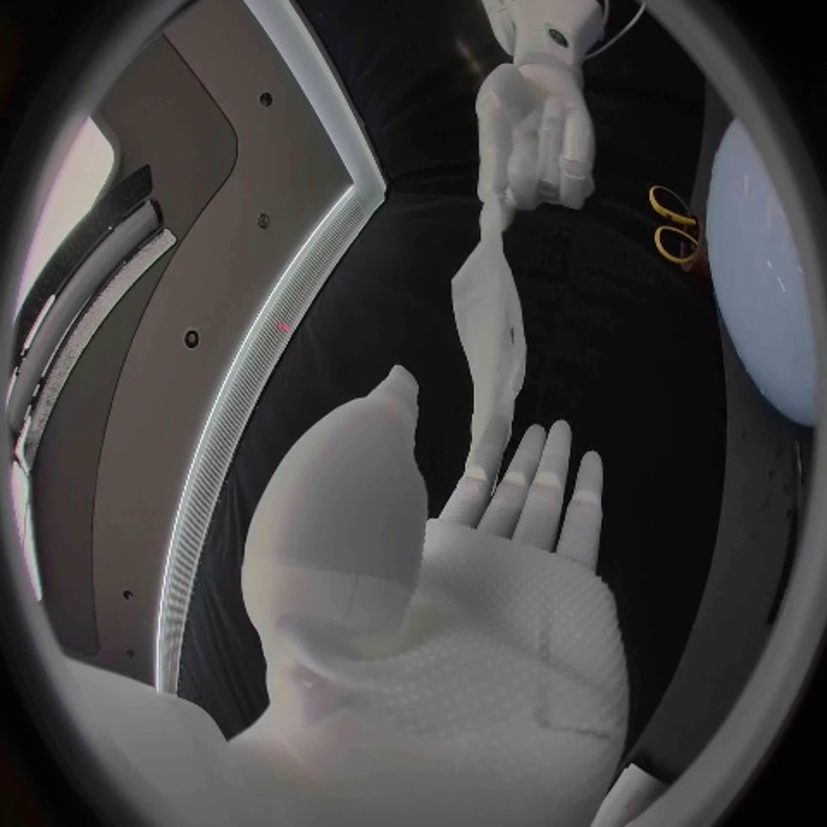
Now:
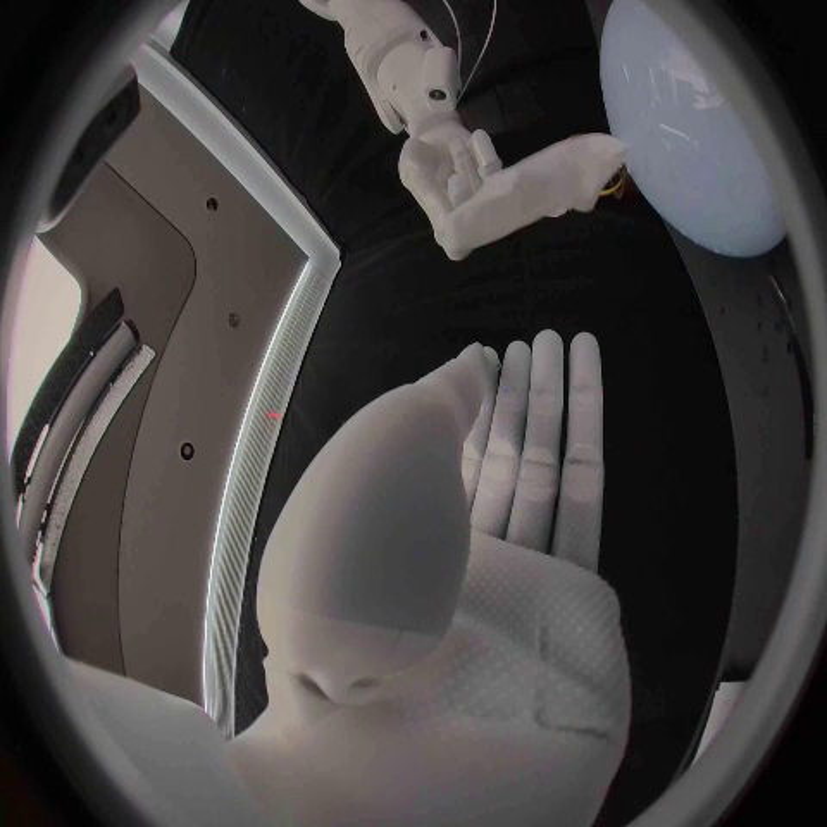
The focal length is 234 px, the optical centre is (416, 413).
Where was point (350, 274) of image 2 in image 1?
[391, 214]
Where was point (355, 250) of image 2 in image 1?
[402, 191]
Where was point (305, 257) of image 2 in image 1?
[350, 181]
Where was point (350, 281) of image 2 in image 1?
[388, 221]
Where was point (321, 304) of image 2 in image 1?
[355, 232]
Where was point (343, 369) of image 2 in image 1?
[363, 306]
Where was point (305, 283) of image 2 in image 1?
[344, 207]
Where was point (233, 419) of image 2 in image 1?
[243, 320]
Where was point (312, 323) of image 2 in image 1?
[342, 248]
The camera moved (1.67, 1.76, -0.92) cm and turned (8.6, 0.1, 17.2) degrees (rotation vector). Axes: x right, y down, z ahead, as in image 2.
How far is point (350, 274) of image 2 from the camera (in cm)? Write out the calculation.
In image 1: (391, 214)
Lens distortion: too large to triangulate
Depth by eye ≈ 149.6 cm
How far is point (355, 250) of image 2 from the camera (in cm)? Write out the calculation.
In image 1: (402, 191)
Lens distortion: too large to triangulate
Depth by eye ≈ 166.0 cm
